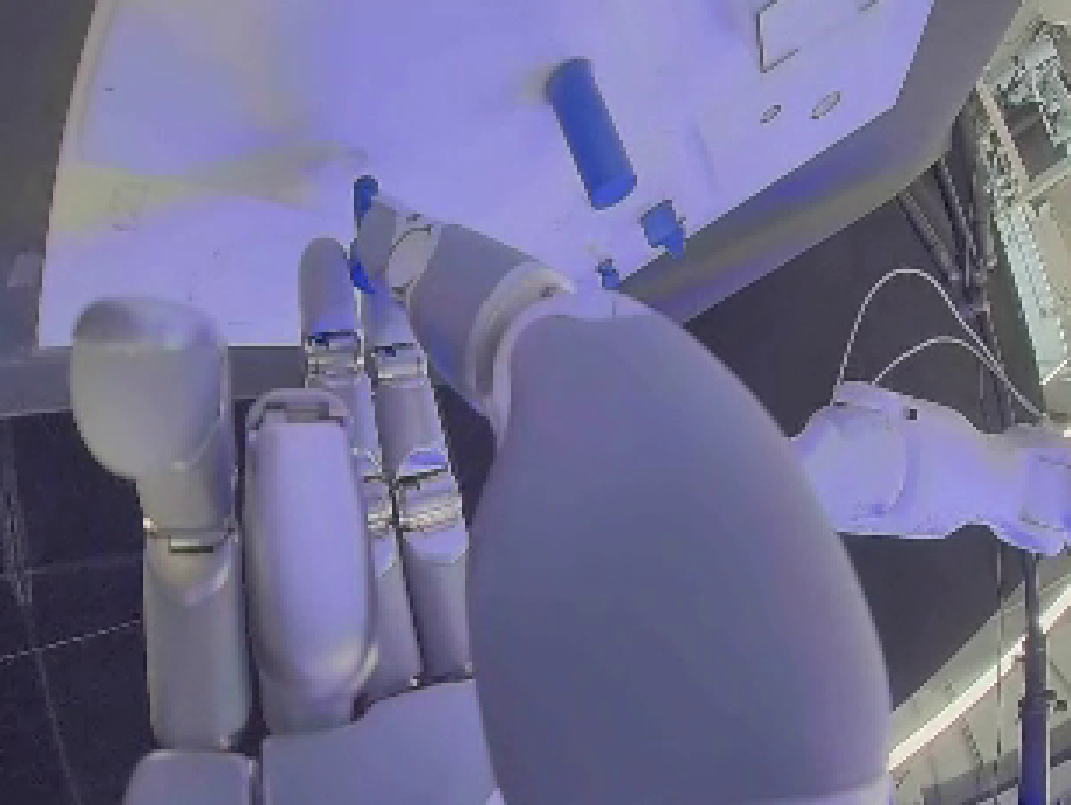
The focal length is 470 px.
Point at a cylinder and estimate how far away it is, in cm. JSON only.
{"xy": [589, 127], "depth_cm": 13.4}
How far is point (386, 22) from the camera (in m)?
0.112
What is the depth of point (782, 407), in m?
0.724
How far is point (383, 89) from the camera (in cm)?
13.3
